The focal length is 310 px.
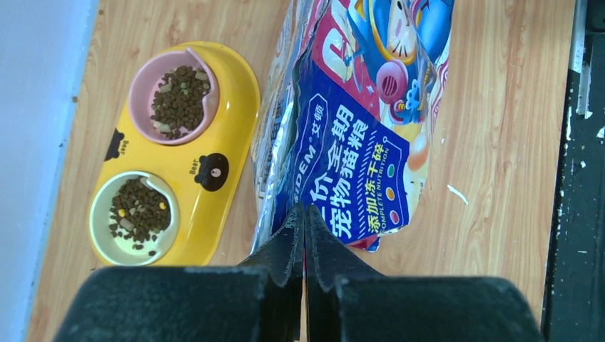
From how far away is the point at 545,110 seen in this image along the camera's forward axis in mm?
384

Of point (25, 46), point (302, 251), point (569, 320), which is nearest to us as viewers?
point (302, 251)

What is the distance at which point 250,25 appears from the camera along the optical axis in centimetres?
46.1

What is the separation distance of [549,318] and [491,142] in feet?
0.723

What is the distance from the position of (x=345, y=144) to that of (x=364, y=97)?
0.034 m

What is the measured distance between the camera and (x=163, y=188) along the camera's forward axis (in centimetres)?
39.4

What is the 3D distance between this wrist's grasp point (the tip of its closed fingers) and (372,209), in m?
0.083

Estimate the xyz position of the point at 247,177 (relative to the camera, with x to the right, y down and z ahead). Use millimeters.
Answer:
(-86, 4, 440)

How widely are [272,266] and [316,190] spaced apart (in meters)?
0.089

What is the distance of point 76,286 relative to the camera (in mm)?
468

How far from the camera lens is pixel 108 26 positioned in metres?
0.502

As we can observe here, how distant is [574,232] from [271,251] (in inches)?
17.12

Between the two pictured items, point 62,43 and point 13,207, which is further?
point 62,43

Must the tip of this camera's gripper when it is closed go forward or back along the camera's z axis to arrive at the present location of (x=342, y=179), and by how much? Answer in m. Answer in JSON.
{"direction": "forward", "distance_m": 0.037}

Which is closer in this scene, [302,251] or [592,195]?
[302,251]

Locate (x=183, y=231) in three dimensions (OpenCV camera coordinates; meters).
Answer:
(-0.163, 0.075, 0.404)

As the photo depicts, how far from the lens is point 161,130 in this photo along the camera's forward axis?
1.407ft

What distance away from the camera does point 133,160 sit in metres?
0.422

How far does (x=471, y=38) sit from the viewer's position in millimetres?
407

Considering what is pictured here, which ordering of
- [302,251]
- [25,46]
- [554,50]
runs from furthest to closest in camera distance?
[25,46], [554,50], [302,251]

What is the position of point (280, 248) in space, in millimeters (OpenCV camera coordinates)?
(-8, 22, 91)

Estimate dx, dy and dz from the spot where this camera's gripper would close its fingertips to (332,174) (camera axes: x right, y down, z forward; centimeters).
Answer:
(1.6, -1.7, 2.8)

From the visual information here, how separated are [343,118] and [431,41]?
0.153m

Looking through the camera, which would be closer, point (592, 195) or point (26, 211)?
point (592, 195)

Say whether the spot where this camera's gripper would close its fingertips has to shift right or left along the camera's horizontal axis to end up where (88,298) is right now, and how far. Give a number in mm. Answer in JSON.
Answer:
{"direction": "left", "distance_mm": 22}

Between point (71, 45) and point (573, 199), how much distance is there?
76.5cm

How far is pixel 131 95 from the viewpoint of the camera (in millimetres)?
420
